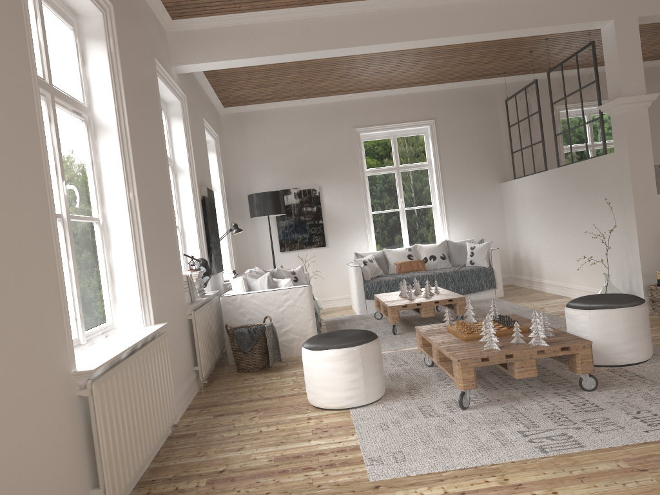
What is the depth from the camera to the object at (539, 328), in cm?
329.5
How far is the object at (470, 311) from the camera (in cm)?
425.4
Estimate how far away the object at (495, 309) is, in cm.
423.7
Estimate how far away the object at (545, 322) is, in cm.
349.2
